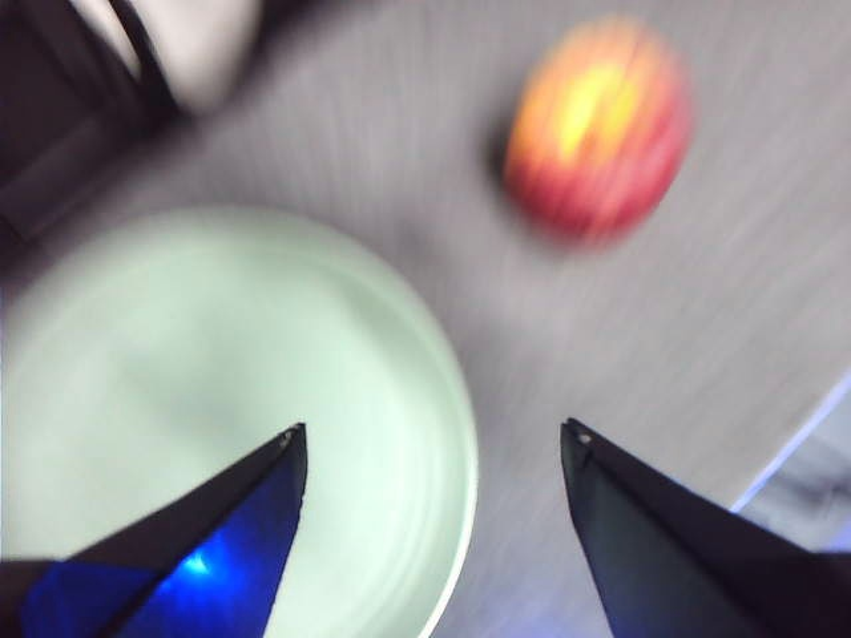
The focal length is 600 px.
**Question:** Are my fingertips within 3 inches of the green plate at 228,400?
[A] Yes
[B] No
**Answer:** [B] No

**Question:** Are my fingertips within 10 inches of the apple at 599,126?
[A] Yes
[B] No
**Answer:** [A] Yes

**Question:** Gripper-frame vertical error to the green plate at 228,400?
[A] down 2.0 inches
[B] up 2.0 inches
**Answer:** [A] down 2.0 inches

